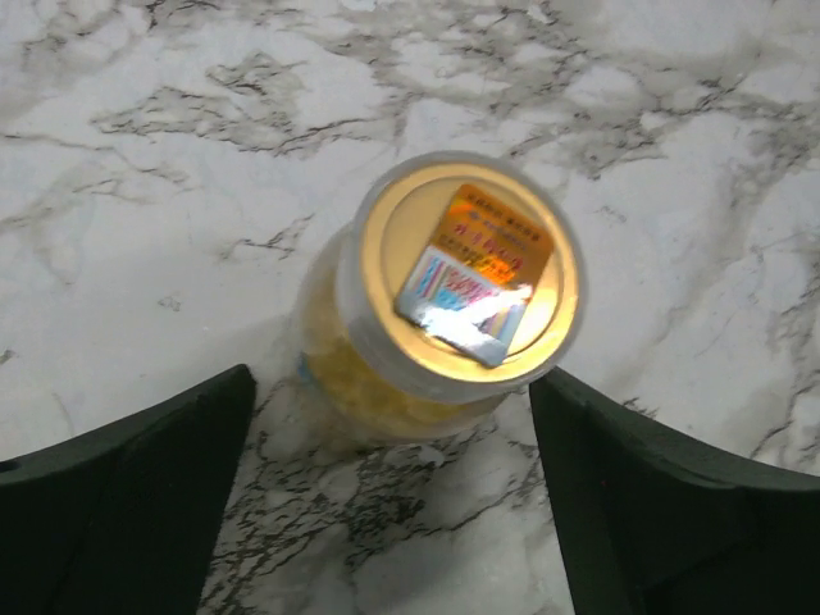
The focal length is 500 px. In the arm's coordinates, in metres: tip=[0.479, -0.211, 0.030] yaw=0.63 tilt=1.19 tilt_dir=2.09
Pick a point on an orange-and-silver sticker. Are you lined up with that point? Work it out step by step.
Orange-and-silver sticker: at (468, 274)
Where the gripper would land if lowered vertically: (390, 376)
Gap right in the picture: about -0.008 m (measured in the arm's xy plane; from this camera angle, the point appears right of the landing spot)
Gap up in the picture: about 0.001 m
Picture right, in the arm's axes = (cos(yaw), sin(yaw)) = (cos(0.63), sin(0.63)) = (0.808, 0.589)
Picture up, in the arm's axes = (-sin(yaw), cos(yaw)) = (-0.589, 0.808)
Move = gap right * picture right + gap up * picture up = -0.008 * (0.808, 0.589) + 0.001 * (-0.589, 0.808) = (-0.007, -0.004) m
Goal = tip + move = (0.479, -0.211) + (-0.007, -0.004) = (0.472, -0.215) m
Distance to move = sqrt((-0.007)^2 + (-0.004)^2) = 0.008 m
Lined up (within 0.02 m)? 0.008 < 0.02, so yes
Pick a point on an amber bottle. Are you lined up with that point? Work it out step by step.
Amber bottle: at (436, 322)
Where the gripper would land if lowered vertically: (390, 376)
Gap right in the picture: about -0.013 m (measured in the arm's xy plane; from this camera angle, the point appears right of the landing spot)
Gap up in the picture: about -0.006 m (measured in the arm's xy plane; from this camera angle, the point appears above the landing spot)
Picture right, in the arm's axes = (cos(yaw), sin(yaw)) = (cos(0.63), sin(0.63)) = (0.808, 0.589)
Picture up, in the arm's axes = (-sin(yaw), cos(yaw)) = (-0.589, 0.808)
Move = gap right * picture right + gap up * picture up = -0.013 * (0.808, 0.589) + (-0.006) * (-0.589, 0.808) = (-0.007, -0.013) m
Goal = tip + move = (0.479, -0.211) + (-0.007, -0.013) = (0.472, -0.224) m
Distance to move = sqrt((-0.007)^2 + (-0.013)^2) = 0.015 m
Lined up (within 0.02 m)? 0.015 < 0.02, so yes
